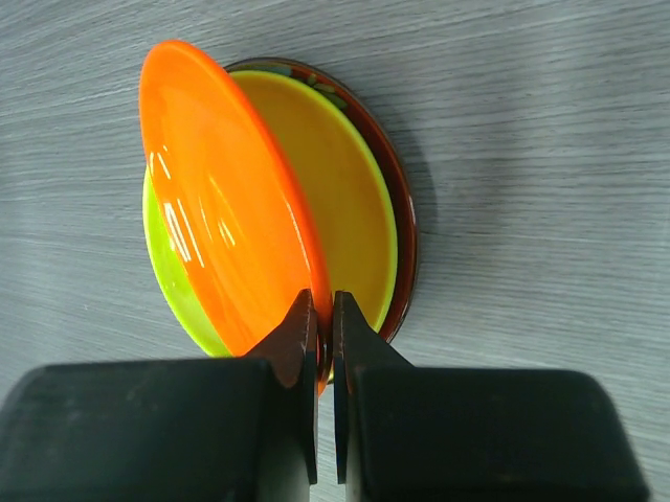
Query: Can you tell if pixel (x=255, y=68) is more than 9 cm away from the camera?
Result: Yes.
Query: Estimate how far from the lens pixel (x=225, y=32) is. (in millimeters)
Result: 206 mm.
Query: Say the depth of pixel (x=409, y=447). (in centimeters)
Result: 3.5 cm.
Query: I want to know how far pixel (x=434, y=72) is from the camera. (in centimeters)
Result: 16.1 cm.
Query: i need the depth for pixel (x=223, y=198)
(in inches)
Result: 7.0 in.
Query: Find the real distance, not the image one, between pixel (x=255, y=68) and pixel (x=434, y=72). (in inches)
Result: 3.0 in.
